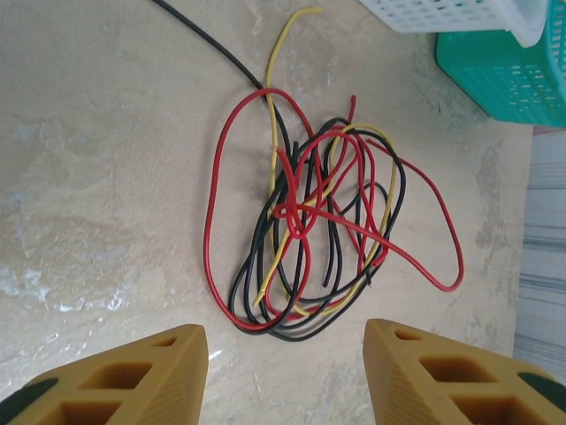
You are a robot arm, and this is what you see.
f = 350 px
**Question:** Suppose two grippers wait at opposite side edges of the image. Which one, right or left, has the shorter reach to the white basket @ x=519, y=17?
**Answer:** Right.

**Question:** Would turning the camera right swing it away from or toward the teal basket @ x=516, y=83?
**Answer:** Toward.

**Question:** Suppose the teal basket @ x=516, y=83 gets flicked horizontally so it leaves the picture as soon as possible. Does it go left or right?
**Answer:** Right.

